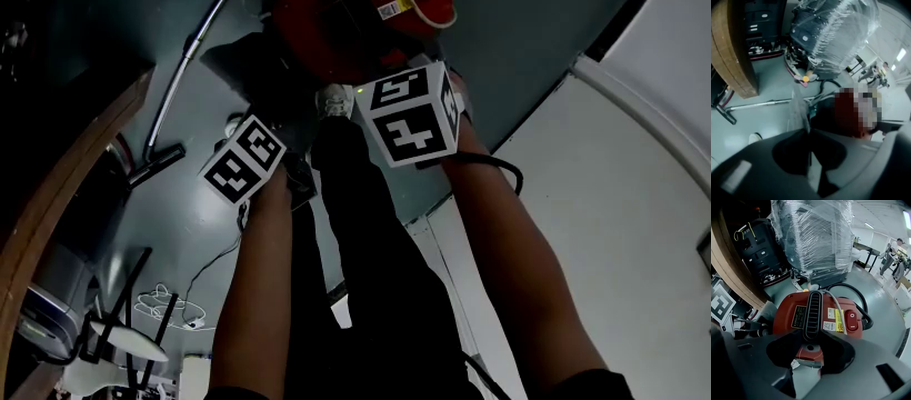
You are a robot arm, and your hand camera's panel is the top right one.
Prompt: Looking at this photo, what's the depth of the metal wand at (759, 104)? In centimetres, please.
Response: 37 cm.

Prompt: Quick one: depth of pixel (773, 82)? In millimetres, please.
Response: 486 mm.

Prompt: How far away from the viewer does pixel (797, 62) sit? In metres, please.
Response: 0.57 m.

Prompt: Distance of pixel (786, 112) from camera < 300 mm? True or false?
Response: False.

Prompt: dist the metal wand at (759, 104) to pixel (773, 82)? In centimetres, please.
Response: 24 cm.

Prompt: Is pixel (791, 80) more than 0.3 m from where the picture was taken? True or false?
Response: True.

